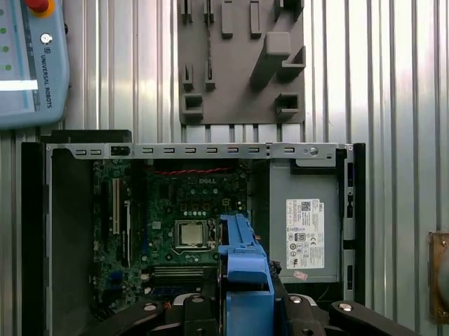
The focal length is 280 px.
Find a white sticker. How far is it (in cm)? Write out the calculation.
Pixel: (304, 213)
Endpoints: (305, 199), (305, 268)
Apparent size = 268 - 199 = 69 px
Actual size ≈ 7.7 cm
Depth = focal length · actual size / apparent size = 280 · 7.7 / 69 = 31.2 cm
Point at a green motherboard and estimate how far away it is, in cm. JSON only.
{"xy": [156, 218], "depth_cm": 44.1}
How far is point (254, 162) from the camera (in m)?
0.423
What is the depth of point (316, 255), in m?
0.308
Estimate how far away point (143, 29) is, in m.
0.456
